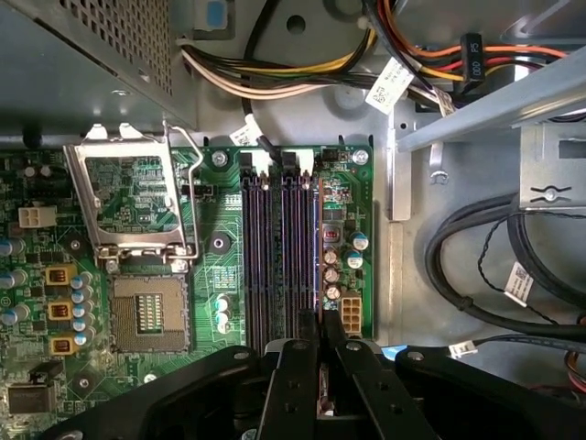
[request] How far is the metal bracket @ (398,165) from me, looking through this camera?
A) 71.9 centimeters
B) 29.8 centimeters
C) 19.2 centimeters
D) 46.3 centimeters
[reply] C
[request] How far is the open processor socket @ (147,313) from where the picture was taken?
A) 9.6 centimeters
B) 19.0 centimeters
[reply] B
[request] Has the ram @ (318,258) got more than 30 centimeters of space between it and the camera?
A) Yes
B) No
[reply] B
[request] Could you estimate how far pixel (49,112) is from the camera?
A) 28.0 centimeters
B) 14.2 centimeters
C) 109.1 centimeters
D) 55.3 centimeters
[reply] B
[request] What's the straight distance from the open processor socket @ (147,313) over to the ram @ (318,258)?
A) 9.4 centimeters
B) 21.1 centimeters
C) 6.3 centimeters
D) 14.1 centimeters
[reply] A
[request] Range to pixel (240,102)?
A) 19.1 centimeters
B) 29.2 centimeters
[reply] A
